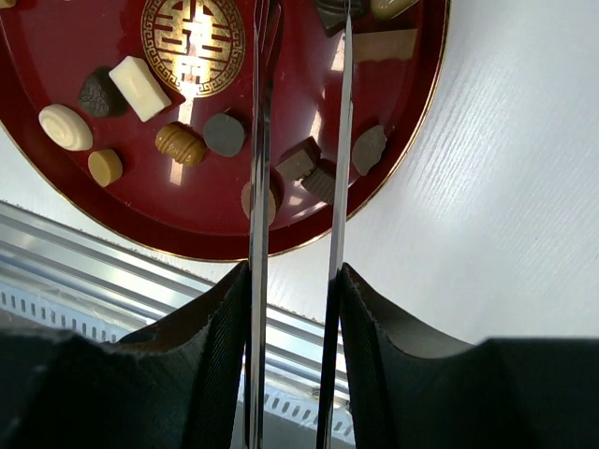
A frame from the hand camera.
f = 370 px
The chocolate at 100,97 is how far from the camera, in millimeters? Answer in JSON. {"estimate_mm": 242}
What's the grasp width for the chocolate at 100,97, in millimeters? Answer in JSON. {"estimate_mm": 28}
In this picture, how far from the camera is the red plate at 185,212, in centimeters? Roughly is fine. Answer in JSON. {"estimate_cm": 29}
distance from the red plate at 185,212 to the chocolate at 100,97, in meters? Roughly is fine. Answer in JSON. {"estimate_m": 0.10}
